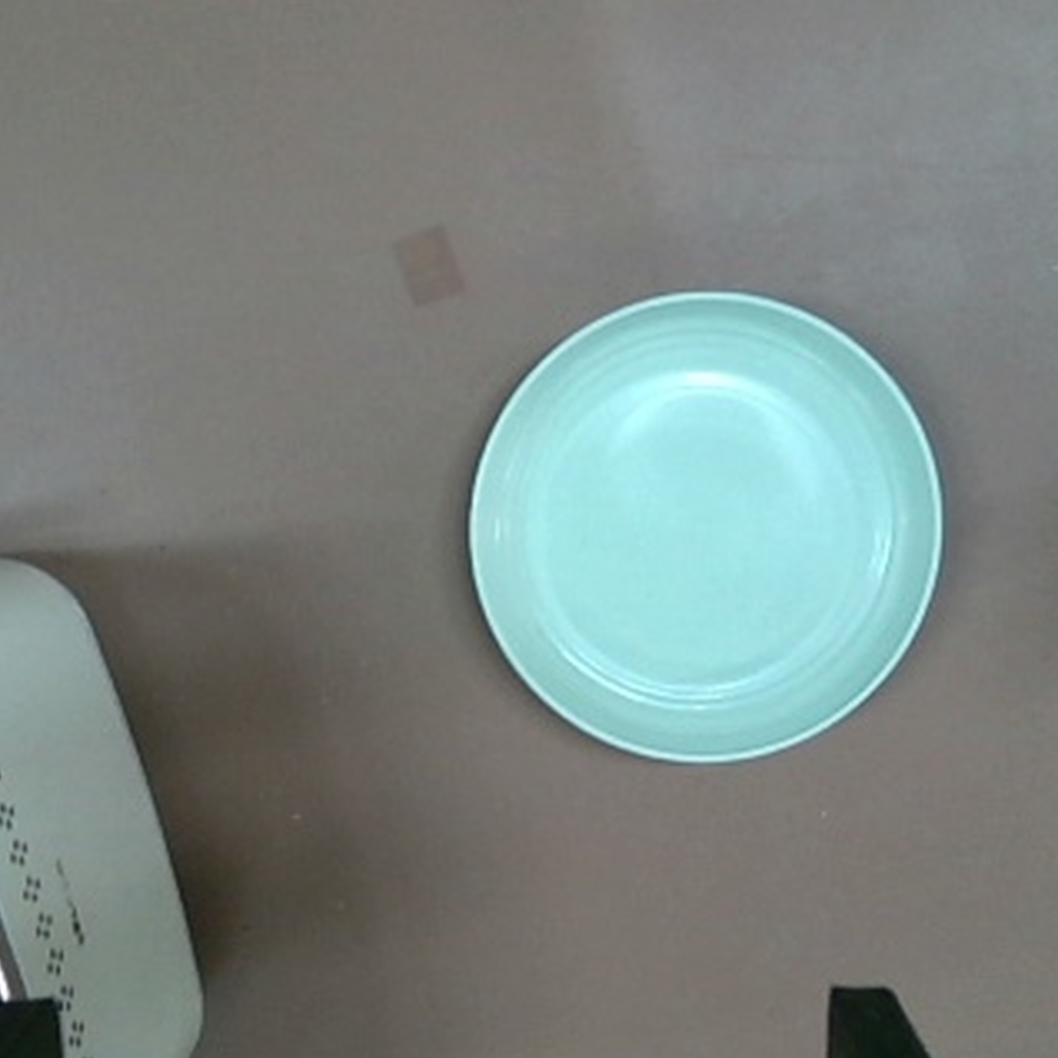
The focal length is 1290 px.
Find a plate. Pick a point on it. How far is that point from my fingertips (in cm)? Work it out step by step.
Where the fingertips would meet: at (455, 1019), depth ~ 16.4 cm
Plate: at (706, 487), depth ~ 55.8 cm
Forward = object depth - fingertip depth = 55.8 - 16.4 = 39.4 cm
Right of the fingertips ~ 8.4 cm
Down from the fingertips ~ -8.2 cm
Distance = sqrt(forward**2 + right**2 + down**2) = sqrt(39.4**2 + 8.4**2 + (-8.2)**2) = 41.1 cm
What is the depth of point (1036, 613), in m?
0.572
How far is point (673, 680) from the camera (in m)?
0.564
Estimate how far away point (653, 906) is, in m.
0.584
